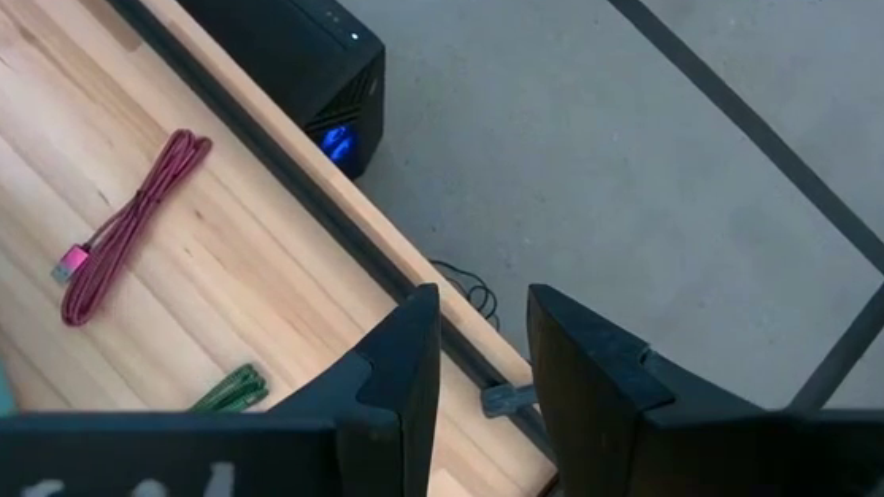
[request] Give the straight-line distance between the pink USB plug and the tool tip. Round it.
[reply] about 41 centimeters
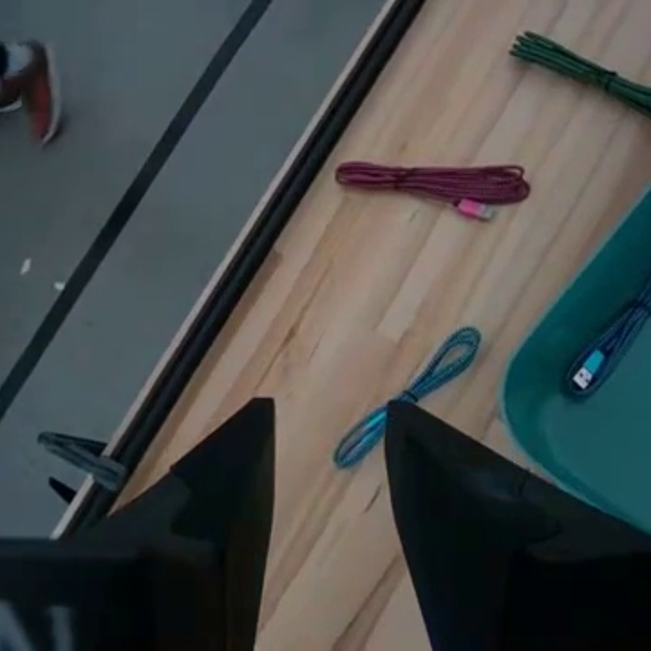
[request] Give the straight-line distance between the pink USB plug near (469, 207) and the tool tip. Round it.
[reply] about 44 centimeters
